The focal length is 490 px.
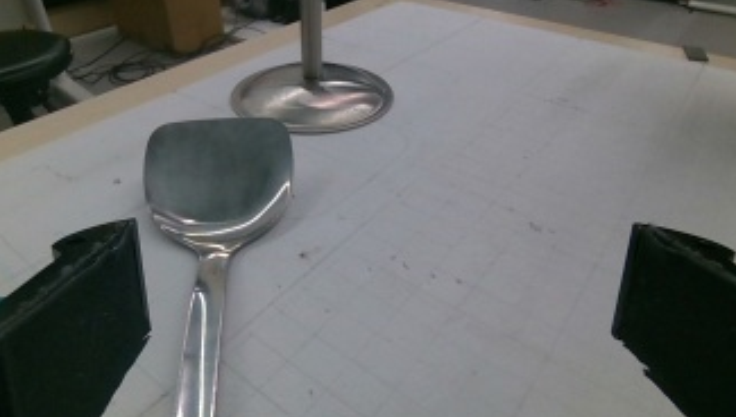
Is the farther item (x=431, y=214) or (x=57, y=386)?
(x=431, y=214)

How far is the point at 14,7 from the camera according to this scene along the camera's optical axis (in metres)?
1.66

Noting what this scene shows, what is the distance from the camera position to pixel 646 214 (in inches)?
13.15

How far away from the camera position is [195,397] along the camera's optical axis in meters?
0.20

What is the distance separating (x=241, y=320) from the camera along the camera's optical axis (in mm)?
241

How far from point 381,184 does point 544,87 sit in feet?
0.82

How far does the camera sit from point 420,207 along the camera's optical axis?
0.33 m

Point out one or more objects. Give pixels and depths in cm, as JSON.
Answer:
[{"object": "metal spatula", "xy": [211, 230], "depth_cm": 28.6}]

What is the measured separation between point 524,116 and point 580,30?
308mm

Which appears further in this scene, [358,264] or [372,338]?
[358,264]

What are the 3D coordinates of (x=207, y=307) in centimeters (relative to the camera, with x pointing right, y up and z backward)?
(-8.3, -5.1, -24.6)

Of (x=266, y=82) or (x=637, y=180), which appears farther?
(x=266, y=82)

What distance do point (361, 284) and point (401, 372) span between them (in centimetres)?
5.8

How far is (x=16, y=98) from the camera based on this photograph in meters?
1.01

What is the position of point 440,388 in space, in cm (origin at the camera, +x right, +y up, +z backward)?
(3.1, -7.9, -21.8)

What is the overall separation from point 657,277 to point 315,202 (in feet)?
0.88

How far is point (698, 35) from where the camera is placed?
8.981 feet

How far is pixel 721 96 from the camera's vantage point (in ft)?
1.65
